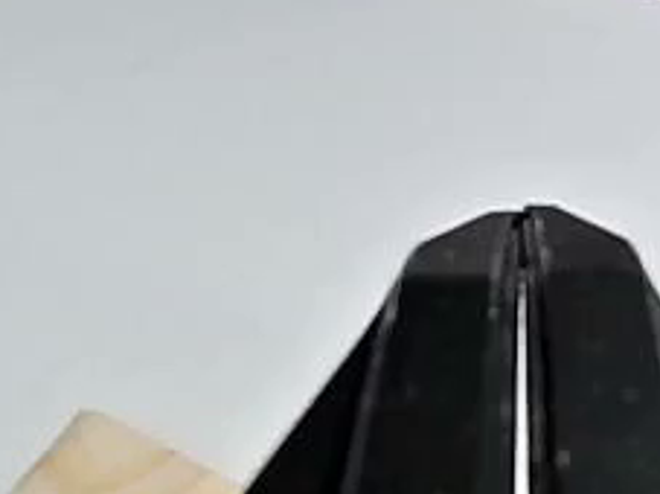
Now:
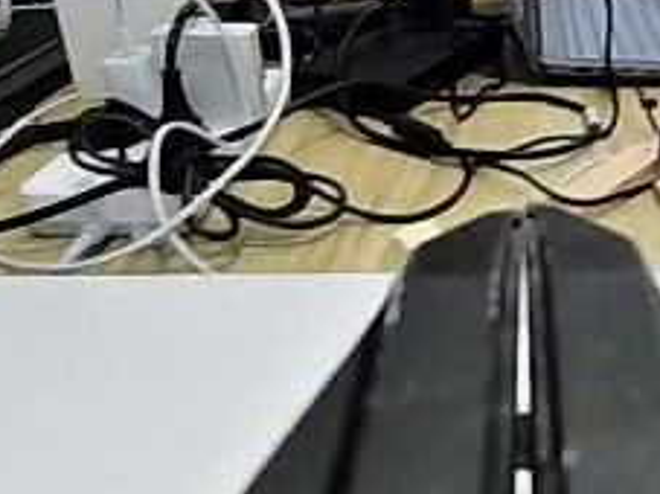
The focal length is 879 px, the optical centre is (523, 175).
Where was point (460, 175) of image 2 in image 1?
out of view
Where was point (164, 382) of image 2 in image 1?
out of view
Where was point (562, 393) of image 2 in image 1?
on the gripper
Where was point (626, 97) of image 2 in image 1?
out of view
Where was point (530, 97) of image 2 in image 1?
out of view
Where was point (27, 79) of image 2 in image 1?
out of view
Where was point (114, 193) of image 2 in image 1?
out of view
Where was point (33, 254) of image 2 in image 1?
out of view
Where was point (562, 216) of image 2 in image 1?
on the gripper
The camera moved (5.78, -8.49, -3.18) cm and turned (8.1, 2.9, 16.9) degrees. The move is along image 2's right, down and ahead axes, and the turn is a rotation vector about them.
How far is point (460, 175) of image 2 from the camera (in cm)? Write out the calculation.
Match in image 1: out of view, so can't triangulate
Estimated depth ~ 55.8 cm
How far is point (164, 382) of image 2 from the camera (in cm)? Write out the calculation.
Match in image 1: out of view, so can't triangulate
Estimated depth ~ 35.2 cm
